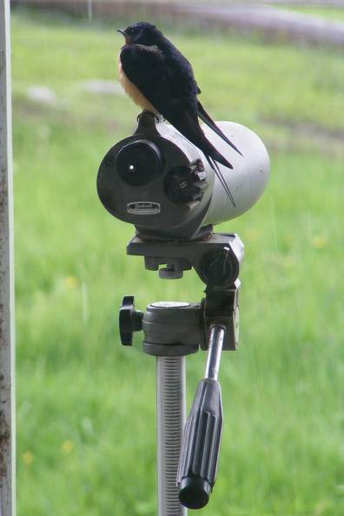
1. For my lab report, what is the width of the spotting scope?
9.4 cm
2. For my lab report, what is the width of the barn swallow?
5.4 cm
3. For my lab report, what is the width of the handle grip?
2.9 cm
4. What's the physical length of the barn swallow?
18.1 cm
